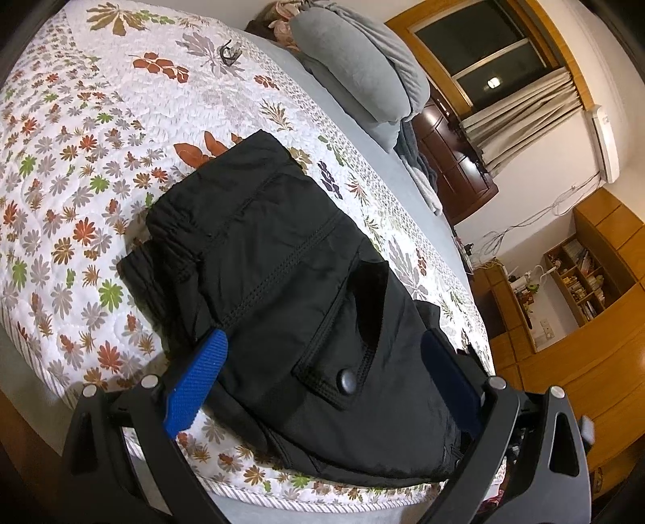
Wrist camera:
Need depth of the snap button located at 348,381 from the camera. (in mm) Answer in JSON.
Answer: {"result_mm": 139}
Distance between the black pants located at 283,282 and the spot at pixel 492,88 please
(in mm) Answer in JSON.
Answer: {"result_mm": 2464}
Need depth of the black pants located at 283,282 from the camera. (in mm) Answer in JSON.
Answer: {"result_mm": 140}
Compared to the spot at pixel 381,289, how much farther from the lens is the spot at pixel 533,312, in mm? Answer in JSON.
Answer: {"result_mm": 1841}
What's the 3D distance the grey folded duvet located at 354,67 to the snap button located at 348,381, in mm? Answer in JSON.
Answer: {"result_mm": 1116}
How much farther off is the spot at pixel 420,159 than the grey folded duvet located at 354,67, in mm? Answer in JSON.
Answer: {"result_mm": 598}
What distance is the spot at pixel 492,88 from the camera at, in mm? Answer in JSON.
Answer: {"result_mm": 1351}
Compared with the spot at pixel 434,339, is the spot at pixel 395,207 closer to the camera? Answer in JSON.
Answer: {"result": false}
